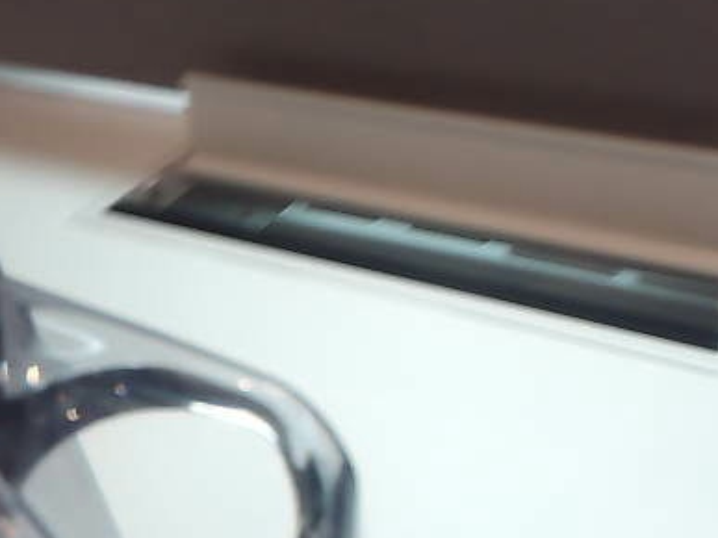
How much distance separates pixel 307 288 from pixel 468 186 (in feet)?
0.394

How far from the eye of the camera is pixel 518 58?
1.562 ft

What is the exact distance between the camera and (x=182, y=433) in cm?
37.4

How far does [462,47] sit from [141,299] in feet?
0.753

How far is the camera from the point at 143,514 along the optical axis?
0.337m

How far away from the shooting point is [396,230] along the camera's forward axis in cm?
49.5

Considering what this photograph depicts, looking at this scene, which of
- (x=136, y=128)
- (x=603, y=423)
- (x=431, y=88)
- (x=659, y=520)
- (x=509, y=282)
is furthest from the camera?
(x=136, y=128)

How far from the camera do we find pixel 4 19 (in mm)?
682

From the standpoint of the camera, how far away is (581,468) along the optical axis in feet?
1.075

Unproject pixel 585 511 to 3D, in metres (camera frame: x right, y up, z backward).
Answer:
(0.085, -0.091, -0.310)

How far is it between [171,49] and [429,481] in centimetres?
40.1

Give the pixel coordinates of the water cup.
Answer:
(115,488)

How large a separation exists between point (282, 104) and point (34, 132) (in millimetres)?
223

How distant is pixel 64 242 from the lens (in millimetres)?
520

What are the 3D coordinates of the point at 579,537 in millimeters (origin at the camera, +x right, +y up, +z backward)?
(80, -98, -301)

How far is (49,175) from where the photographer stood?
23.53 inches

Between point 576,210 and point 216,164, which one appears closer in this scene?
point 576,210

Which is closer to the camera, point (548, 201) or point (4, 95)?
point (548, 201)
